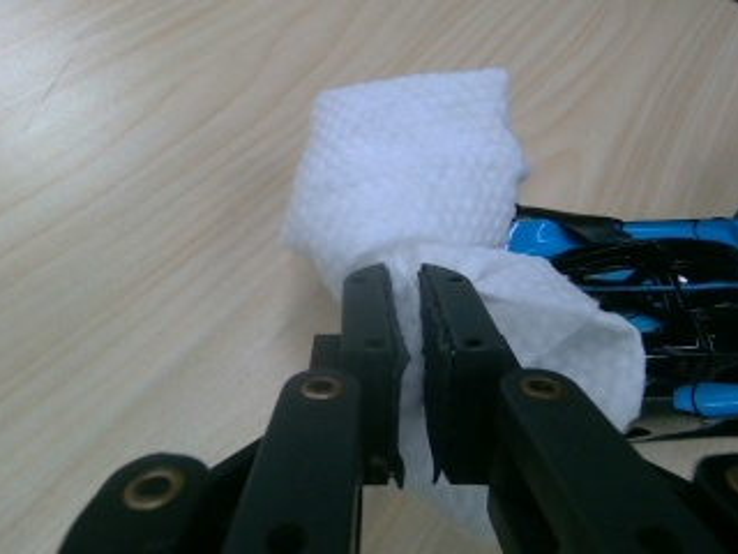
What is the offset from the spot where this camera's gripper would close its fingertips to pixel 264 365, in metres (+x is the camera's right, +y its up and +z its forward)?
(-0.036, -0.017, 0.026)

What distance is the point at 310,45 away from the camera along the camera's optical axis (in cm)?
21.6

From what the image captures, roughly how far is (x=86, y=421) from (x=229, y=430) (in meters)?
0.04

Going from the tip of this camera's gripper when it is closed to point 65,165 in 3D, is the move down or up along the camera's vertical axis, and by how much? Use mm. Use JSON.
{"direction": "up", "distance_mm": 45}

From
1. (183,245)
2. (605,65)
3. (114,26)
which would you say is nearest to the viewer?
(183,245)

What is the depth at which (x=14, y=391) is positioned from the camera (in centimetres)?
12.6

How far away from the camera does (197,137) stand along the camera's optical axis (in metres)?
0.18

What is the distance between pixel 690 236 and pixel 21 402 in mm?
193

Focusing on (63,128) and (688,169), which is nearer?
(63,128)

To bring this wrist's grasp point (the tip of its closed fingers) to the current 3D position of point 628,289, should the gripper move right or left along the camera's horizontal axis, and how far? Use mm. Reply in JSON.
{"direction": "right", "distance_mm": 62}

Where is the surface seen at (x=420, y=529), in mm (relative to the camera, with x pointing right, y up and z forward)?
(13, -63, 125)

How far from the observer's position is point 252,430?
0.13 metres

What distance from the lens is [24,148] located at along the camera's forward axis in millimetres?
165

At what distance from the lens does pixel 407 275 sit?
0.09 meters

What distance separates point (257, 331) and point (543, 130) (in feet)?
0.48

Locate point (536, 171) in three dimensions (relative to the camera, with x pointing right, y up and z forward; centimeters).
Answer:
(6.5, 4.1, 19.7)

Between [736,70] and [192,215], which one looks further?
[736,70]

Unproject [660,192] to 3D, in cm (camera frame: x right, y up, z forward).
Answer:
(11.7, 3.4, 20.3)

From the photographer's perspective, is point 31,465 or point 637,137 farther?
point 637,137

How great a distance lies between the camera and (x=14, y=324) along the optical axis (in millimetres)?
135

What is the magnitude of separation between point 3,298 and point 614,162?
222 mm

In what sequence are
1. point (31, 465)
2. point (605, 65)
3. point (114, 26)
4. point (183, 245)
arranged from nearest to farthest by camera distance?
1. point (31, 465)
2. point (183, 245)
3. point (114, 26)
4. point (605, 65)

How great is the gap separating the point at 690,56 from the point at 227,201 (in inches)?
9.72

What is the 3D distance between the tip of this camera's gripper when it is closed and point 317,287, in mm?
48

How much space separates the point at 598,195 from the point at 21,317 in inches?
7.88

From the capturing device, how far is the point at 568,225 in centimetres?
14.7

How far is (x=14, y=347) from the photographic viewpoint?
131mm
